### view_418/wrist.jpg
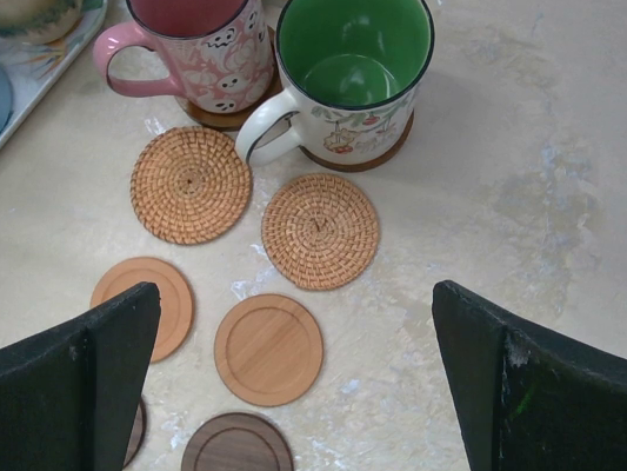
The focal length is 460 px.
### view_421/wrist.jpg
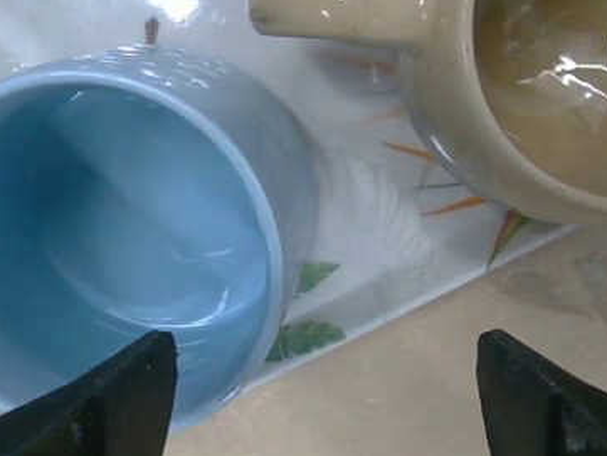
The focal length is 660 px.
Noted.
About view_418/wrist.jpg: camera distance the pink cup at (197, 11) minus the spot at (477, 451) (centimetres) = 22.6
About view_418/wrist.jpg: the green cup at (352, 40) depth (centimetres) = 37.6
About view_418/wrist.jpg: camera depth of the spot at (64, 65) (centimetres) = 41.6
